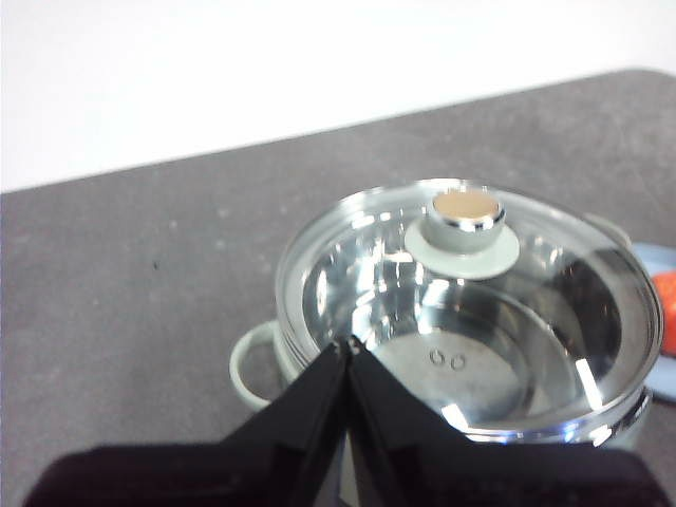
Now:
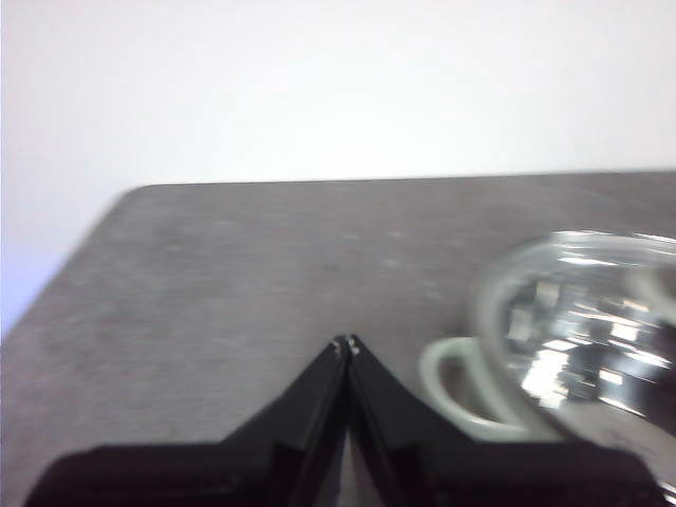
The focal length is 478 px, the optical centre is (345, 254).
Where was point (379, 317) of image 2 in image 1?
[211, 306]
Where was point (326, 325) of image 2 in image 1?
[153, 329]
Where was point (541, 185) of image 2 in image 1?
[360, 135]
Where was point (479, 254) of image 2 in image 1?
[306, 217]
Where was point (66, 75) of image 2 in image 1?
out of view
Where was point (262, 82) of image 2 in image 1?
[31, 66]
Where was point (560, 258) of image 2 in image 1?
[354, 219]
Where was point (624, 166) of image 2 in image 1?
[432, 104]
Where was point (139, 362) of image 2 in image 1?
out of view
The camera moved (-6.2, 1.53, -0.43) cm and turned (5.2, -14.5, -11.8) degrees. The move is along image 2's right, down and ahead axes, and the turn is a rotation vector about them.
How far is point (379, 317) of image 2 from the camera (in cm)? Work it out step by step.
In image 1: (211, 306)
Lens distortion: small
Without the rotation = (211, 306) rotated by (-5.2, 14.5, 11.8) degrees = (322, 332)
Shift in x = 322 - 379 = -57 px
Pixels from centre = 322 - 345 = -23 px
Depth = (focal length * move right - pixels from centre * move ahead) / shift = (478 * (-6.2) - (-23) * (-0.43)) / (-57) = (-2963.6 - 9.89) / (-57) = -2973.49 / (-57) = 52.2 cm
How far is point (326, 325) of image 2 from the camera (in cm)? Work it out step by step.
In image 1: (153, 329)
Lens distortion: small
Without the rotation = (153, 329) rotated by (-5.2, 14.5, 11.8) degrees = (266, 340)
Shift in x = 266 - 326 = -60 px
Pixels from centre = 266 - 345 = -79 px
Depth = (focal length * move right - pixels from centre * move ahead) / shift = (478 * (-6.2) - (-79) * (-0.43)) / (-60) = (-2963.6 - 33.97) / (-60) = -2997.57 / (-60) = 50.0 cm
